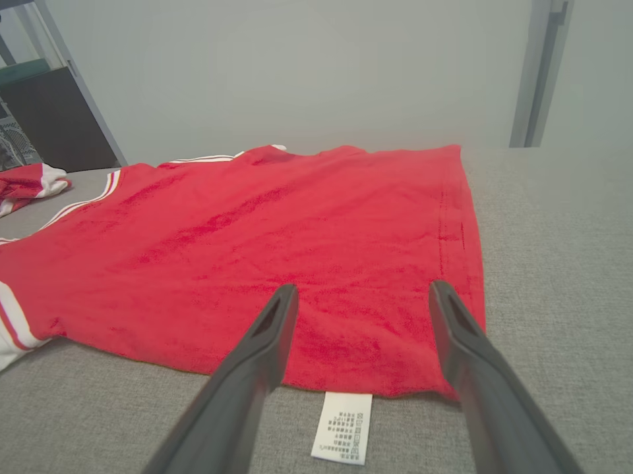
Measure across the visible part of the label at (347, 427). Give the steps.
Physical span: about 2.4 cm
Endpoints: (318, 424), (368, 430)
Span in pixels = sqrt((368 - 318)^2 + (430 - 424)^2) = 50 px
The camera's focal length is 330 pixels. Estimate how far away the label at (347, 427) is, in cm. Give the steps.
Distance = focal length * physical span / span in pixels = 330 * 2.4 / 50 = 15.8 cm
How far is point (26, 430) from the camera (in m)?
0.17
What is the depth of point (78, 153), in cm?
139.7
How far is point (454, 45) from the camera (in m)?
0.58
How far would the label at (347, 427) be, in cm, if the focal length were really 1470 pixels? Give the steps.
Distance = focal length * physical span / span in pixels = 1470 * 2.4 / 50 = 70.6 cm
